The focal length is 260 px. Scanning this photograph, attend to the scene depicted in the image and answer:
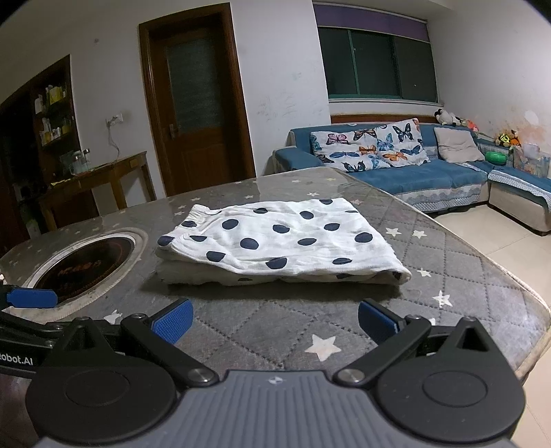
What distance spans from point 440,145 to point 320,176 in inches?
92.44

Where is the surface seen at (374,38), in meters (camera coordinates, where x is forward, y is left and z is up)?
(2.337, -1.285, 2.580)

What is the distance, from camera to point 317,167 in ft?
2.28

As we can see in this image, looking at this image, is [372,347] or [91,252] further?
[91,252]

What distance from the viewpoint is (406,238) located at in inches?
11.37

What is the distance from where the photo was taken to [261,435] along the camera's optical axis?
0.131 feet

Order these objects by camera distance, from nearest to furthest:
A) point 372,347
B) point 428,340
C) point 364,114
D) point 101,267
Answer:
point 428,340 → point 372,347 → point 101,267 → point 364,114

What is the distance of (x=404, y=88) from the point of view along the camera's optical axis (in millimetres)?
2655

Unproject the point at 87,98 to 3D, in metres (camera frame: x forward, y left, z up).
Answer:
(1.653, 1.771, 1.333)

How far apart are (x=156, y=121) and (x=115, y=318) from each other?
221.9 cm

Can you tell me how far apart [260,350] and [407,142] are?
2.45 metres

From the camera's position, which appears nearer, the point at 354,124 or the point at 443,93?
the point at 354,124

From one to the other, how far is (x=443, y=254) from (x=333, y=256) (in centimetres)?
13.9

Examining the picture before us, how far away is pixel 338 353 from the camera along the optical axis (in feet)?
0.54

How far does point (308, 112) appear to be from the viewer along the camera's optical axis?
2112 mm

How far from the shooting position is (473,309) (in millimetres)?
163

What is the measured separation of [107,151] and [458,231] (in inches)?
119.77

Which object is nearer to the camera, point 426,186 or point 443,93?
point 426,186

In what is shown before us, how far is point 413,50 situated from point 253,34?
7.705 feet

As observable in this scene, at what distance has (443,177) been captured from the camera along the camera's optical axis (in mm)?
1610

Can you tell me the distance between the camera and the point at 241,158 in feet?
7.90

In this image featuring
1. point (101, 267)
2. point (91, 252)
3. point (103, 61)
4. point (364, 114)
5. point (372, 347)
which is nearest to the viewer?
point (372, 347)

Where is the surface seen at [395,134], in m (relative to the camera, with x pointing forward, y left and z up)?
(2.027, -1.120, 0.965)
